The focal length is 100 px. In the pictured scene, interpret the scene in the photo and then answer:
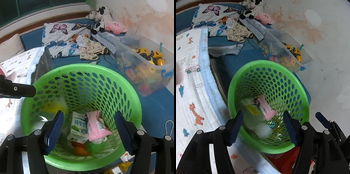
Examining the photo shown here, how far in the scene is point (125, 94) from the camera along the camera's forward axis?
24.1 centimetres

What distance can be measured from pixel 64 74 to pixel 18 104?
162 millimetres

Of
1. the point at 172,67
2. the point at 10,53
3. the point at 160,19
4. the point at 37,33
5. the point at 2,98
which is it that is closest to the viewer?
the point at 2,98

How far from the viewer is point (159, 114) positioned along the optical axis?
17.59 inches

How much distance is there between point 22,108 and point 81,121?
20.5 cm

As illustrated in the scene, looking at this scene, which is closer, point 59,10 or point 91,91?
point 91,91

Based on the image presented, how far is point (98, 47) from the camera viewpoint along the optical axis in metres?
0.955

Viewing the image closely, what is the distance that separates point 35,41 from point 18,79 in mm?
1011

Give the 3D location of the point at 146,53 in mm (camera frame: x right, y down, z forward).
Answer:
(369, -211, 522)

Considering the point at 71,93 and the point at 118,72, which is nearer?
the point at 71,93

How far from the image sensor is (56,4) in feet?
4.576

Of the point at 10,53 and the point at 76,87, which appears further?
the point at 10,53

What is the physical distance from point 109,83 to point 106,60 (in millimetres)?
664

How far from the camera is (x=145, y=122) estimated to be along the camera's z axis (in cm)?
43.9

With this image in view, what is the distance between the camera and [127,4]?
666 millimetres

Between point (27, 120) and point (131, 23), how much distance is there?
1046mm

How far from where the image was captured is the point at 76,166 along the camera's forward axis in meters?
0.118

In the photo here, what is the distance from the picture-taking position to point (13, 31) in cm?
108.1

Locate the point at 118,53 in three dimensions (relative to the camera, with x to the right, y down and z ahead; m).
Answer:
(0.232, -0.247, 0.700)

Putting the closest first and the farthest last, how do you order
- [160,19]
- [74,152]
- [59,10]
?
1. [74,152]
2. [160,19]
3. [59,10]

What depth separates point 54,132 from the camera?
0.081 m

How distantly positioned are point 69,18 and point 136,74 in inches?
51.91

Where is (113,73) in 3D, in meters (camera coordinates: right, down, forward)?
(0.071, -0.037, 0.265)
